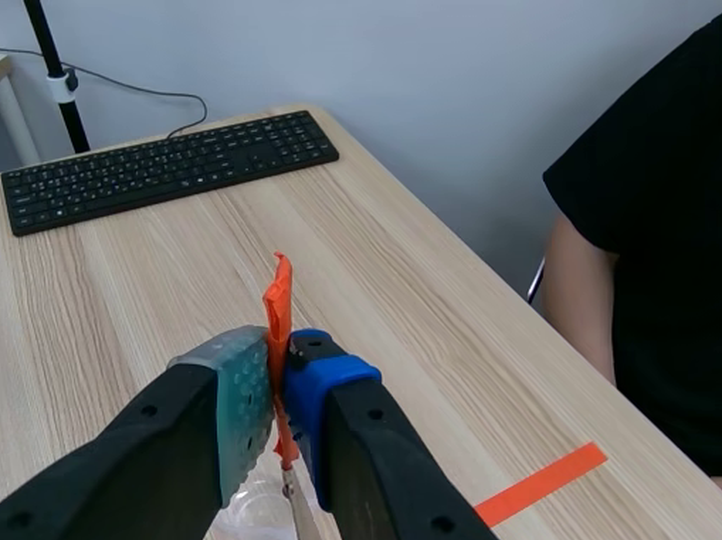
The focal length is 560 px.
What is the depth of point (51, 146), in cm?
107.5
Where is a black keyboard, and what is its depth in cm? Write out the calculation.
Location: (84, 187)
Opposite edges: (7, 205), (320, 130)
Size in the image = √((320 - 7)² + (205 - 130)²) = 322 px
True size ≈ 42.1 cm
Distance from the camera = focal length · true size / size in the image = 560 · 42.1 / 322 = 73.2 cm
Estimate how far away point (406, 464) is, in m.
0.077
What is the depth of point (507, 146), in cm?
85.8
